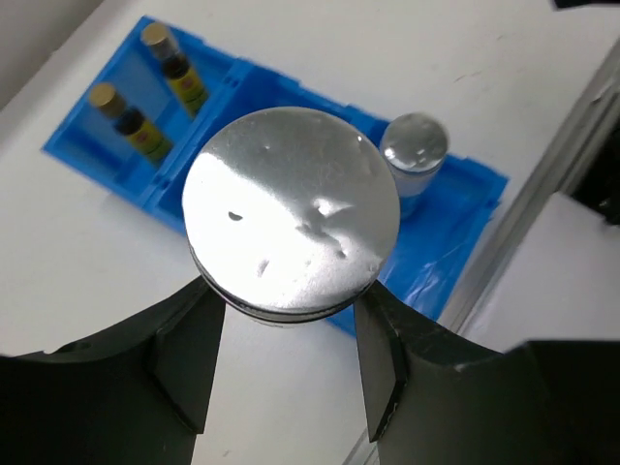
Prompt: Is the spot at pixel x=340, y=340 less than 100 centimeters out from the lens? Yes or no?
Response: Yes.

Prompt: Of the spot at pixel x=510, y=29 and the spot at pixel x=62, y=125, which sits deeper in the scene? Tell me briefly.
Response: The spot at pixel x=510, y=29, I'd say.

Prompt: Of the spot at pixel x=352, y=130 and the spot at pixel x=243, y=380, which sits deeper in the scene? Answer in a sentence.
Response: The spot at pixel x=243, y=380 is further away.

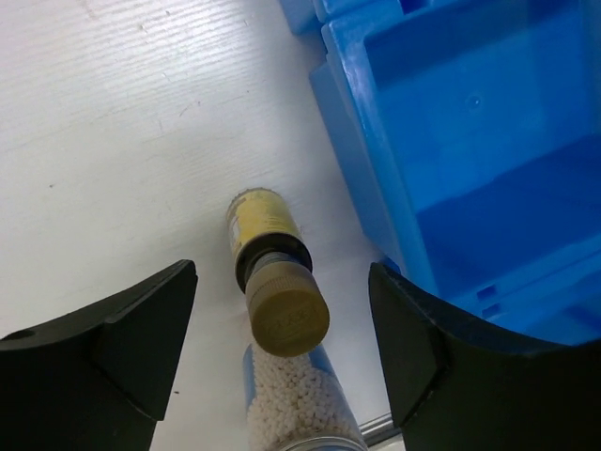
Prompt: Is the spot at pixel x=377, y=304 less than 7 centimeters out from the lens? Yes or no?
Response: No.

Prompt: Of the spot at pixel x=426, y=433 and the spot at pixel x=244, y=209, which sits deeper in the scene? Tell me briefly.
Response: The spot at pixel x=244, y=209, I'd say.

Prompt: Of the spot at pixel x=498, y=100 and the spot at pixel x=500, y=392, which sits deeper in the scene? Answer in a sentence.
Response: The spot at pixel x=498, y=100 is further away.

